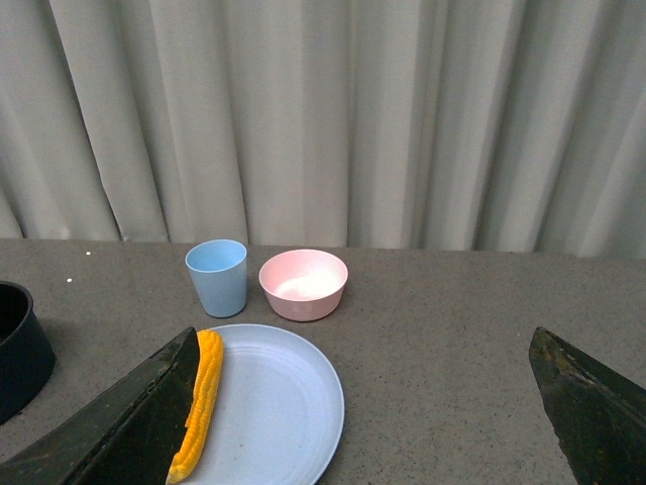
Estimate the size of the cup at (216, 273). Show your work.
True span ≈ 10.3 cm
Endpoints: (216, 239), (216, 316)
Span in pixels = 316 - 239 = 77 px
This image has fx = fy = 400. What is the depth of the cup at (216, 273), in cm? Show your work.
Depth = focal length × true span / span in pixels = 400 × 10.3 / 77 = 53.5 cm
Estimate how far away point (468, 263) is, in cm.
64.3
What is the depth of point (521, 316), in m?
0.53
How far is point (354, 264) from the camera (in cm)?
64.3
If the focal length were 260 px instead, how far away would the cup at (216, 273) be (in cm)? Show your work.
Depth = focal length × true span / span in pixels = 260 × 10.3 / 77 = 34.8 cm
